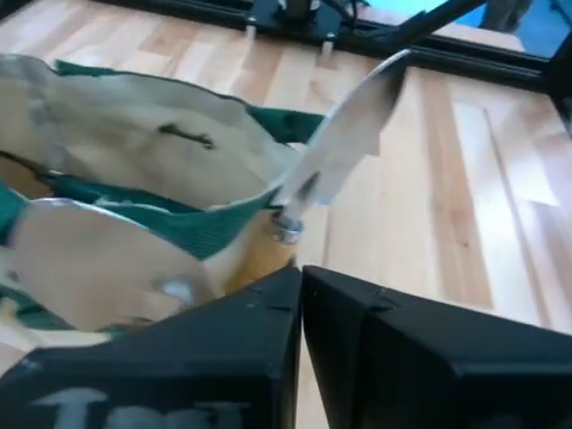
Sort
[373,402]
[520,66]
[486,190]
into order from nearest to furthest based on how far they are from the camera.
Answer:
1. [373,402]
2. [486,190]
3. [520,66]

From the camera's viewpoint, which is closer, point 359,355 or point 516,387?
point 516,387

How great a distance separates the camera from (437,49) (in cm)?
55.2

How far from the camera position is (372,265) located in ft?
1.006

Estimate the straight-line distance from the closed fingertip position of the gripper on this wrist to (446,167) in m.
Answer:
0.339

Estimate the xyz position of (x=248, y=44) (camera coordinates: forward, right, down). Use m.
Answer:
(0.518, -0.051, -0.228)

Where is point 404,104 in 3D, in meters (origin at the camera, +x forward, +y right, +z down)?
(0.471, 0.142, -0.132)

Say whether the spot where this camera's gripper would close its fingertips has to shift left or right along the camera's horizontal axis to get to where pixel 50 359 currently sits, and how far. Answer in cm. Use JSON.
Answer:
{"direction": "left", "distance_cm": 2.6}

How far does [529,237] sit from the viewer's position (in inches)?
13.87

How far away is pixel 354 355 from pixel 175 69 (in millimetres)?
458

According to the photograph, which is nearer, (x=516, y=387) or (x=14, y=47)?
(x=516, y=387)

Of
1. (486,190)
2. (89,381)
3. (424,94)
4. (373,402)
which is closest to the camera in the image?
(89,381)

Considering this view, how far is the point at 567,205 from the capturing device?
390 millimetres

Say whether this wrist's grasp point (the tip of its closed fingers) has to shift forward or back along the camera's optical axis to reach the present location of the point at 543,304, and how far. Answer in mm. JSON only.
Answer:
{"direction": "forward", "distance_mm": 197}

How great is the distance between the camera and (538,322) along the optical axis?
0.295 meters

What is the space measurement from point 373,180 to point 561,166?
22.5 centimetres

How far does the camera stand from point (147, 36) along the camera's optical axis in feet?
1.631

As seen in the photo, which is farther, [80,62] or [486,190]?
[80,62]

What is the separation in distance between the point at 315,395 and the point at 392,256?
0.129 m

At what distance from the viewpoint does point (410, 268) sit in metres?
0.310

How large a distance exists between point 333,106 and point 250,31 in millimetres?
179

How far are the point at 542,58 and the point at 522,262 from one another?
1.213 ft

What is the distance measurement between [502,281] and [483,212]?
76 mm

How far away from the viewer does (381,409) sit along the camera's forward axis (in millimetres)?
51

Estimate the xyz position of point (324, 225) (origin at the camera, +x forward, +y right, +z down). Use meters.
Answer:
(0.326, 0.032, 0.009)

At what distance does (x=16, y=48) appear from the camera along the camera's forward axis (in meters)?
0.436

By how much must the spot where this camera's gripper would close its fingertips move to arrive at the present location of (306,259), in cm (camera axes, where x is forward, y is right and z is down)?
(19.0, 1.1, 1.4)
